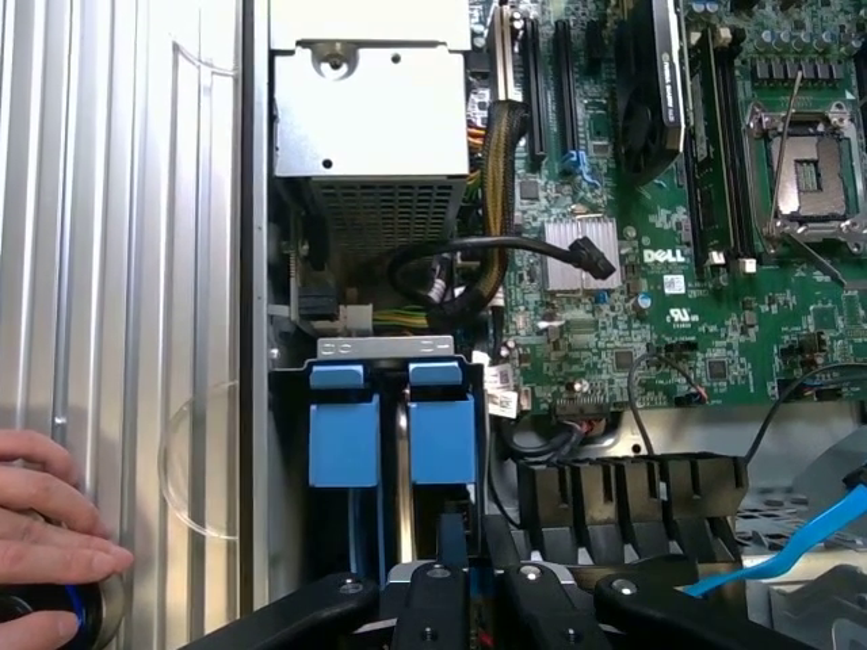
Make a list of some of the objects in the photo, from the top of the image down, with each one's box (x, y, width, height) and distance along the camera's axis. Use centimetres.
1. green motherboard: [505, 0, 362, 413]; 33.2 cm
2. black cooling fan: [615, 0, 70, 186]; 28.0 cm
3. blue cable: [561, 150, 17, 25]; 32.6 cm
4. silver heatsink: [545, 217, 77, 74]; 32.3 cm
5. black power cable: [387, 236, 228, 69]; 25.7 cm
6. clear plastic disc: [158, 382, 80, 158]; 32.3 cm
7. black power cable: [493, 421, 81, 38]; 31.4 cm
8. blue cable: [684, 485, 183, 112]; 18.8 cm

